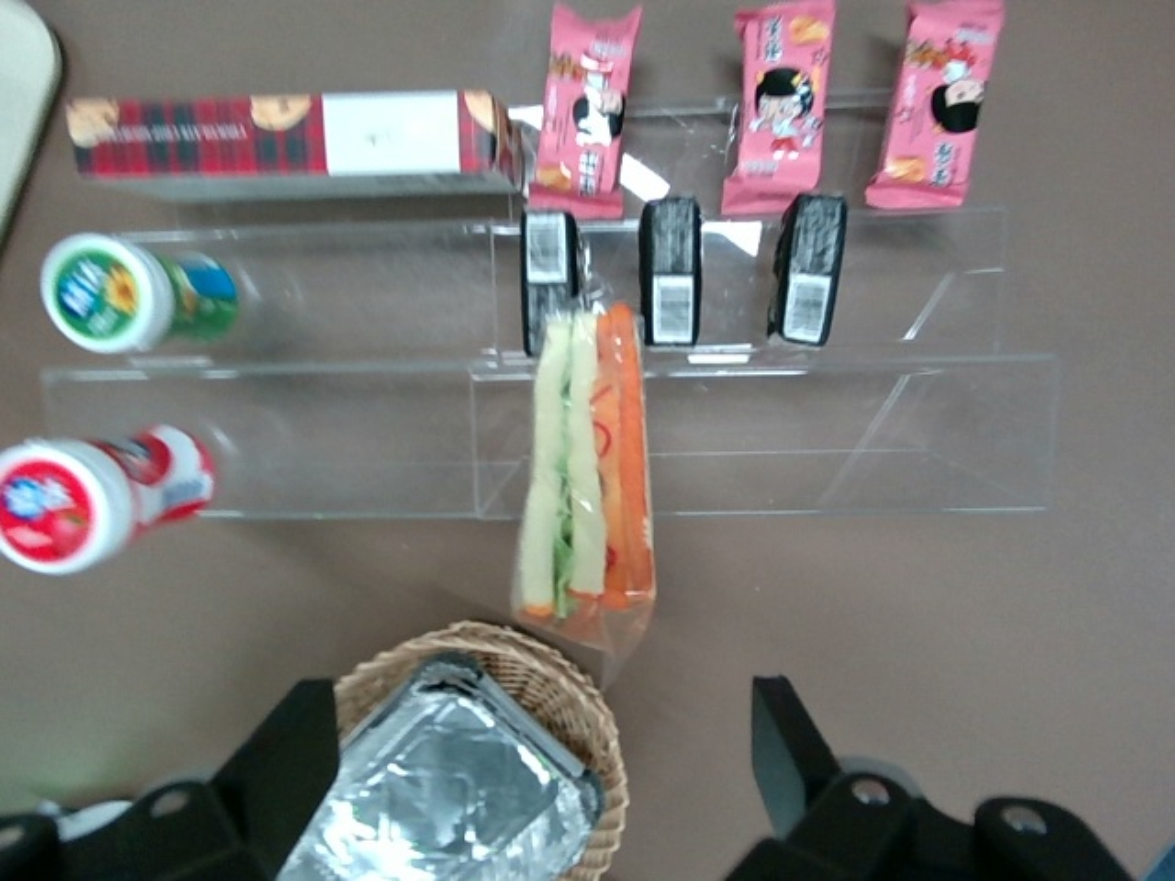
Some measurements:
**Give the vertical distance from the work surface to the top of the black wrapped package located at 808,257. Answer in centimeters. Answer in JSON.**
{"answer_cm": 14.6}

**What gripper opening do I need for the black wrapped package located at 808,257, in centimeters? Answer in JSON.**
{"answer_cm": 3.0}

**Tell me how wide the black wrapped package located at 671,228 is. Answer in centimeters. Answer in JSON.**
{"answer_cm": 2.9}

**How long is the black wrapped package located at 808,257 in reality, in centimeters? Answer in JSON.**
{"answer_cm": 7.1}

